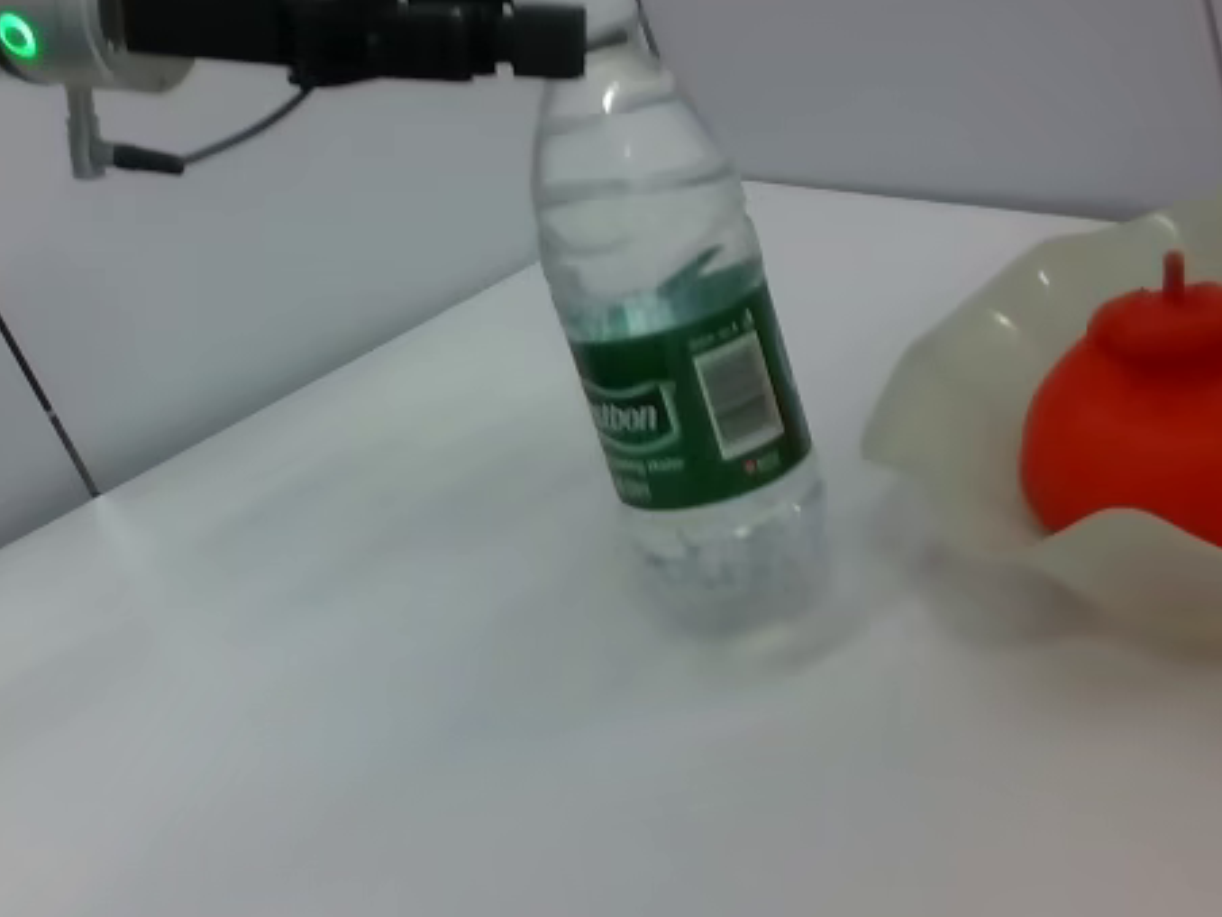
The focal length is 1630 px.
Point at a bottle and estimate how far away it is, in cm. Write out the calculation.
Position in the image: (650, 255)
Opposite edges: (563, 325), (760, 266)
Size in the image = sqrt((760 - 563)^2 + (325 - 266)^2) = 206 px
True size ≈ 5.9 cm
Distance from the camera = focal length * true size / size in the image = 1630 * 5.9 / 206 = 46.7 cm
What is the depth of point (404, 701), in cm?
56.4
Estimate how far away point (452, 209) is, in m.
0.948
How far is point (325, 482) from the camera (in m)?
0.781
